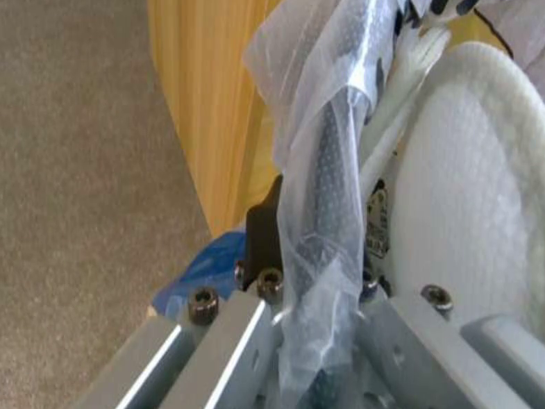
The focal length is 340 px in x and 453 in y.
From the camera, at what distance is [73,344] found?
1.382 ft

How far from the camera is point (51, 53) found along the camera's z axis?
618 mm

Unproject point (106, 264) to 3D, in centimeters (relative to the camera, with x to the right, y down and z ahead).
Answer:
(-23.6, 6.4, 47.4)

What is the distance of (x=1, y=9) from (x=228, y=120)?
60.8cm

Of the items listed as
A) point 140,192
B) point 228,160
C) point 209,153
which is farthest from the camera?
point 140,192

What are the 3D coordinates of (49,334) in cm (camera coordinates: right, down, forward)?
(-28.4, 12.4, 42.1)

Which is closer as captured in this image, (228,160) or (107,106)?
(228,160)

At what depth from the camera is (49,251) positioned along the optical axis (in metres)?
0.464

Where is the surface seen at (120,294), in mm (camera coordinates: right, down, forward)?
(-210, 93, 461)

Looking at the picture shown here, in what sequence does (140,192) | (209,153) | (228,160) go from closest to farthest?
(228,160), (209,153), (140,192)

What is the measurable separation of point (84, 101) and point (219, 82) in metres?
0.369

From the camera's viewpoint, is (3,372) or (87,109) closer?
(3,372)

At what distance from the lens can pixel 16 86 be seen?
0.569m

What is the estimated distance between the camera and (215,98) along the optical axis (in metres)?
0.370

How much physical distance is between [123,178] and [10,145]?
180 mm

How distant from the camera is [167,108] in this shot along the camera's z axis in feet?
2.024

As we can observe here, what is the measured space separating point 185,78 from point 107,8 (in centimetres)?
38.1

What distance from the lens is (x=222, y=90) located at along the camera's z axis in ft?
1.133

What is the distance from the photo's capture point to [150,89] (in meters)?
0.631

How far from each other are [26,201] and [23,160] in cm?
6.0

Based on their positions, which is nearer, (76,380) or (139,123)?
(76,380)

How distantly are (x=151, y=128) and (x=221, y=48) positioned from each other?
318 millimetres

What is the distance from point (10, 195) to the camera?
48.5 cm
